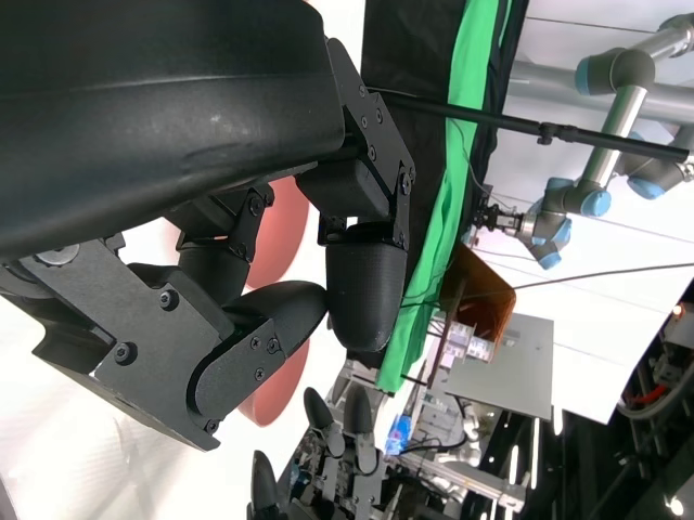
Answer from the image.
pixel <27, 408> camera range:
24.2 cm
pixel <365, 304>/pixel <418, 286> closer to camera:
pixel <365, 304>
depth reading for pixel <222, 473>:
50.1 cm
